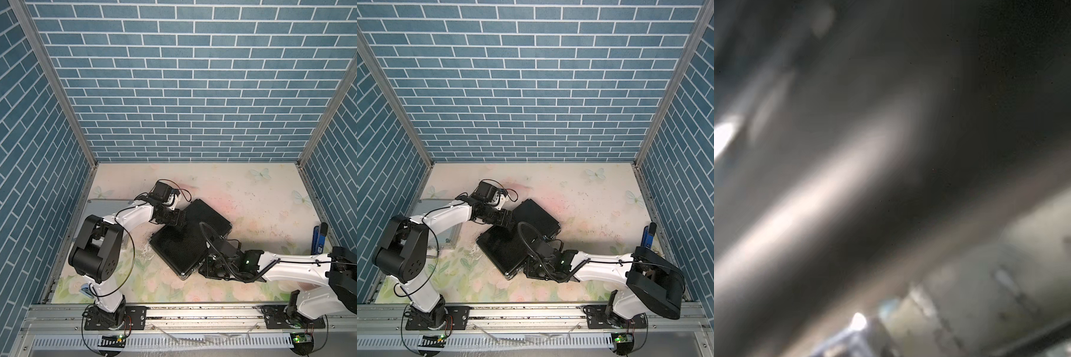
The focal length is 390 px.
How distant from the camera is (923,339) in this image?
0.096 meters

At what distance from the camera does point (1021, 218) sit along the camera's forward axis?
0.287 ft

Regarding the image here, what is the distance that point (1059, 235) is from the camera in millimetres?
87

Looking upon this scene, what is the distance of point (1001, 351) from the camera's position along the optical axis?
0.091 m

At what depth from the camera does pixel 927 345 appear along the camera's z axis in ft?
0.313

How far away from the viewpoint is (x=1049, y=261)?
87 millimetres

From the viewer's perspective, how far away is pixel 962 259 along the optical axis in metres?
0.091

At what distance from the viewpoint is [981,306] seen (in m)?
0.091
